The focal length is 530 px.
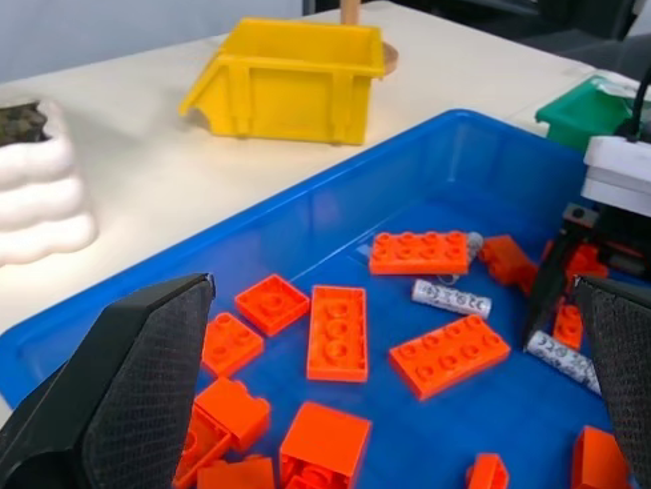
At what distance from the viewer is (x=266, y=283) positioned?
0.301m

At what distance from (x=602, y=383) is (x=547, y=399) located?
0.621 feet

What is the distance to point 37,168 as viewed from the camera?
12.27 inches

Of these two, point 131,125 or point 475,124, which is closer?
point 475,124

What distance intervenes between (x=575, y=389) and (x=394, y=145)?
187 mm

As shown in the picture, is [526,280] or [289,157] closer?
[526,280]

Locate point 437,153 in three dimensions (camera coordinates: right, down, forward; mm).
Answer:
(85, -69, 398)

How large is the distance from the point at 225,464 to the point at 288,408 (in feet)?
0.138

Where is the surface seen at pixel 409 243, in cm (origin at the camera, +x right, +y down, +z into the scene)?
(5.3, -0.1, 33.1)

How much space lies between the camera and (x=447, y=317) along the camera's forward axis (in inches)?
11.96

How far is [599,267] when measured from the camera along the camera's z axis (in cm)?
31.1

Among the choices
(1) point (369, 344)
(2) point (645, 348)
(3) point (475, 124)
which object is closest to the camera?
(2) point (645, 348)

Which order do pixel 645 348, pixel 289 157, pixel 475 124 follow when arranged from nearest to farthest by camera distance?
1. pixel 645 348
2. pixel 475 124
3. pixel 289 157

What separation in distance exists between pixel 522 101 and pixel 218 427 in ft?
1.663

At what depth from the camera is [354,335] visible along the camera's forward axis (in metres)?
0.280

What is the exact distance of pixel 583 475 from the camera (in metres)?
0.213

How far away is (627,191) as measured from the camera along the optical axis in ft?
0.748

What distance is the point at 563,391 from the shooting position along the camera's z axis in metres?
0.263

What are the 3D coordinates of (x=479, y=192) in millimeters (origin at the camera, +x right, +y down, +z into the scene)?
(122, -41, 412)

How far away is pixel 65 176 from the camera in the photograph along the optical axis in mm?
323

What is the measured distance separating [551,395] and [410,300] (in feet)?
0.308

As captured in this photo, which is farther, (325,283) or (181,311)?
(325,283)

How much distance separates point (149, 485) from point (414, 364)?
208 millimetres
